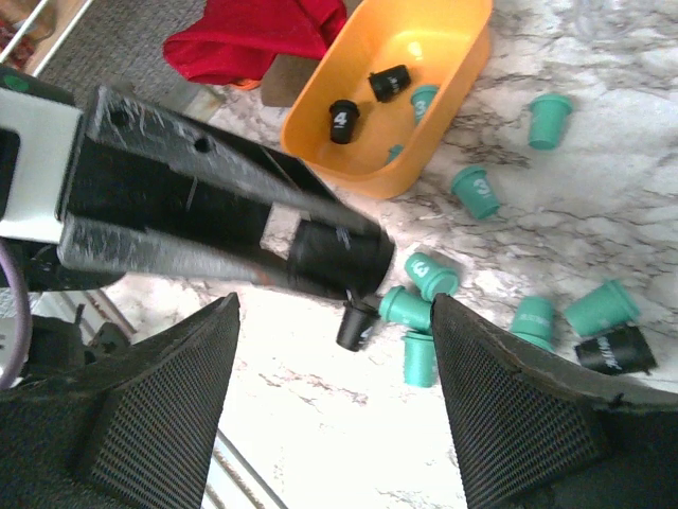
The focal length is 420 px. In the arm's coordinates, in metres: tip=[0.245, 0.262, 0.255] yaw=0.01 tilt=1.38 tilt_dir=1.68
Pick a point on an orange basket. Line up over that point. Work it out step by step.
Orange basket: at (439, 37)
Spot straight below the gripper: (465, 398)
Error right in the image ≈ 0.031 m, ignoring height (the point only appears left of the landing spot because of the viewpoint)
Error up in the image ≈ 0.394 m
Image right, in the arm's axes = (cos(yaw), sin(yaw)) = (cos(0.01), sin(0.01)) = (1.000, 0.010)
Image up, in the arm's axes = (-sin(yaw), cos(yaw)) = (-0.010, 1.000)
Move = error right · image right + error up · image up = 0.031 · (1.000, 0.010) + 0.394 · (-0.010, 1.000) = (0.027, 0.394) m
Target = tip + move = (0.245, 0.262) + (0.027, 0.394) = (0.272, 0.656) m
Distance to move = √(0.027² + 0.394²) = 0.395 m
Lined up to begin with (within 0.02 m)? 0.395 ≥ 0.02, so no
